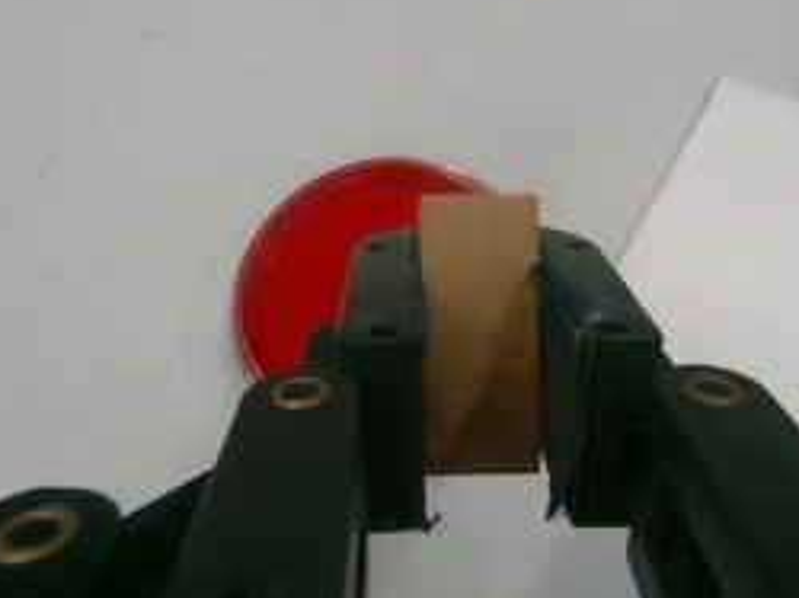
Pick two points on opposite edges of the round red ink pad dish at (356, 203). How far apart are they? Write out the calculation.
Actual size ~ 6.6 cm
Opposite edges: (238, 331), (420, 161)
Apparent size = sqrt((420 - 238)**2 + (331 - 161)**2) = 249 px
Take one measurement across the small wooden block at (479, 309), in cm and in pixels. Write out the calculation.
Actual size ~ 3.9 cm
Opposite edges: (479, 196), (479, 471)
Apparent size = 471 - 196 = 275 px
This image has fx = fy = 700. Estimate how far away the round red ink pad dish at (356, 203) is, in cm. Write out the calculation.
Distance = focal length * actual size / apparent size = 700 * 6.6 / 249 = 18.6 cm
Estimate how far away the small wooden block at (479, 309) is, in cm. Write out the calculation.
Distance = focal length * actual size / apparent size = 700 * 3.9 / 275 = 9.9 cm
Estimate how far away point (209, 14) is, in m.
0.233
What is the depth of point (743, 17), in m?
0.205
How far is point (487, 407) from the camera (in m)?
0.097
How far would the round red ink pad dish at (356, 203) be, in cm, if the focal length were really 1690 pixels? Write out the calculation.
Distance = focal length * actual size / apparent size = 1690 * 6.6 / 249 = 44.8 cm
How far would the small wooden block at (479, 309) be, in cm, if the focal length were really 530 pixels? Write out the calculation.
Distance = focal length * actual size / apparent size = 530 * 3.9 / 275 = 7.5 cm
